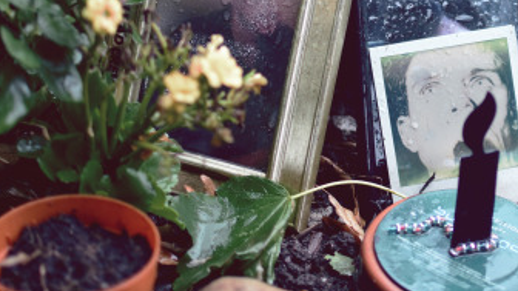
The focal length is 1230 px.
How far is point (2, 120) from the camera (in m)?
0.627
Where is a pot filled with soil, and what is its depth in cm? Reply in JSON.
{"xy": [71, 265], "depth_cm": 61.9}
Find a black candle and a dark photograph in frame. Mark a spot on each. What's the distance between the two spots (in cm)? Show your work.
Black candle: pixel (475, 185), depth ≈ 69.3 cm
Dark photograph in frame: pixel (253, 0), depth ≈ 77.8 cm
Difference in the image plane ≈ 16.9 cm
Depth difference = 77.8 - 69.3 = 8.5 cm
Total distance = √(difference in the image plane² + depth difference²) = √(16.9² + 8.5²) = 18.9 cm
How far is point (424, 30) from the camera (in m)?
0.812
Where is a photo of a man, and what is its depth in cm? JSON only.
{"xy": [446, 105], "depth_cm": 80.5}
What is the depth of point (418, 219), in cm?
73.3
